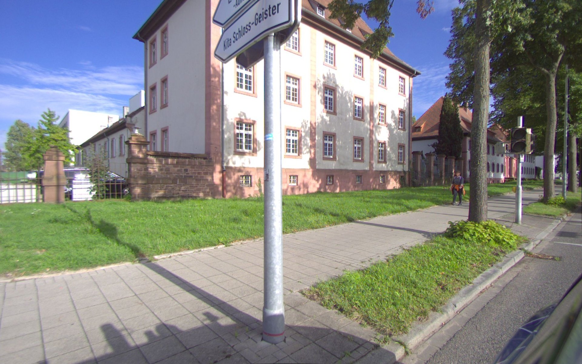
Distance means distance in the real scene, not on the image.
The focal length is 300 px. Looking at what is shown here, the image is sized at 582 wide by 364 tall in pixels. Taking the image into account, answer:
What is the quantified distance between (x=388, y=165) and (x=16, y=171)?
25.7 metres

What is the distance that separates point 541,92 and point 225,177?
1852cm

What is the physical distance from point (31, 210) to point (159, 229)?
5.32 metres

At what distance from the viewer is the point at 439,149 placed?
1645 inches

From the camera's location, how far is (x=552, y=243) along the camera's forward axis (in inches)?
280

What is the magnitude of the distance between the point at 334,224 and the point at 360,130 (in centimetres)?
1763

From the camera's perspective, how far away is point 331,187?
72.8 feet

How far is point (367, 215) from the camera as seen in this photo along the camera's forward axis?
986 cm

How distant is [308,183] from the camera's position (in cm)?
2058

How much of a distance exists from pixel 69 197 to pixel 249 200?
817 cm

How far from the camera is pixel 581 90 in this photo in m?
20.7

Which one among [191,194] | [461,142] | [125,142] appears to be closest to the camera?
[125,142]

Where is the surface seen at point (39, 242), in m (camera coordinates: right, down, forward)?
(-4.71, 1.18, 5.74)

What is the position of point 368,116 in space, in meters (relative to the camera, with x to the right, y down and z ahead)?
(6.88, -5.06, 25.51)

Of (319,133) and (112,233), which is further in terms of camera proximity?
(319,133)

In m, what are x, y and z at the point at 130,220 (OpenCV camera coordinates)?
(-4.00, 1.02, 7.69)

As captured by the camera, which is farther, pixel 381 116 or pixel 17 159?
pixel 381 116

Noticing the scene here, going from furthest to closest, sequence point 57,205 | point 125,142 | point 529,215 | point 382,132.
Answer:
point 382,132 → point 125,142 → point 529,215 → point 57,205

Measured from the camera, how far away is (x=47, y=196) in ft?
36.0

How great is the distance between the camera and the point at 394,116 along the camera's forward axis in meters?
28.6

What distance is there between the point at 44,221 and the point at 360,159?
21.1 metres

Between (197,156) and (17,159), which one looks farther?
(197,156)

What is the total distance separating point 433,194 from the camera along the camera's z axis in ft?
54.3
